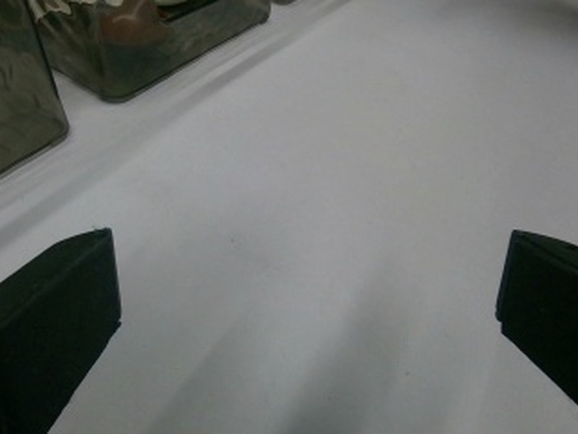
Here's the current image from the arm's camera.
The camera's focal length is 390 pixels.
camera proximity the point at (217,411) vs the point at (342,273): The point at (217,411)
the point at (342,273) to the point at (313,28) dist: 210 millimeters
viewer distance to the point at (371,100): 242 millimeters
camera depth of the point at (313,28): 291 millimeters
sensor-to-point at (42,246) distance: 146 millimeters
sensor-to-point at (331,331) distance: 143 millimeters
the point at (76,73) distance from lens: 201 millimeters
